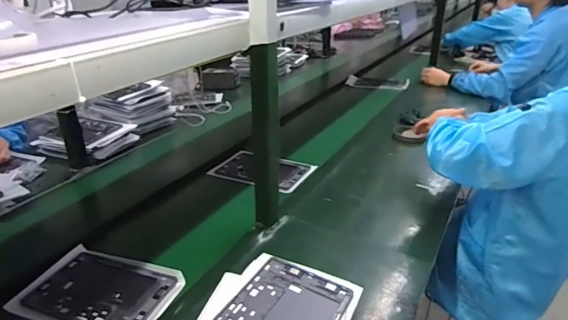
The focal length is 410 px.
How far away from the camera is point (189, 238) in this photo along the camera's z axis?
3.031 feet

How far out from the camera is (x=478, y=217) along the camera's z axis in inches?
46.17

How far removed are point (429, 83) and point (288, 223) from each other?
1.44 m

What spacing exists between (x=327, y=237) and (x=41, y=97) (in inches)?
27.06

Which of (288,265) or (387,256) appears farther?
(387,256)

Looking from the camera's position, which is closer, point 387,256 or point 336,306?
point 336,306

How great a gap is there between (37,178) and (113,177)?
21.8 cm

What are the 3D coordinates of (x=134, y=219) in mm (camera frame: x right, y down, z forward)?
(-367, 146, 986)

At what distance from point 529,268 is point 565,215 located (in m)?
0.16

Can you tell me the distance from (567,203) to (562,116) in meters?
0.21

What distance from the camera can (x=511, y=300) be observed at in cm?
110.6

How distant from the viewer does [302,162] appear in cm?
126.8

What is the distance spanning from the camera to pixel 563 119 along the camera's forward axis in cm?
89.9

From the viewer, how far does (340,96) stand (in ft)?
6.69

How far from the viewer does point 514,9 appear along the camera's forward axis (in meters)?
2.33

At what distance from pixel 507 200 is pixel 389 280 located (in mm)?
404

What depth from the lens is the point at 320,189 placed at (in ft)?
3.75

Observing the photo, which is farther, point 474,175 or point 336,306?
point 474,175

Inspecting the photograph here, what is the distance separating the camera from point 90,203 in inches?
44.95

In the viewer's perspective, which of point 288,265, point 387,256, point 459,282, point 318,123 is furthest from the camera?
point 318,123

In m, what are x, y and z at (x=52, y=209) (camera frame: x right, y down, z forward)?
(-0.590, 0.125, 1.010)

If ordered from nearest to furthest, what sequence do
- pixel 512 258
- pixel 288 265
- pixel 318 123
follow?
pixel 288 265, pixel 512 258, pixel 318 123

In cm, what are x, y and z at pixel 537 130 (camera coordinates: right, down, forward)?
(52.8, -5.9, 90.6)
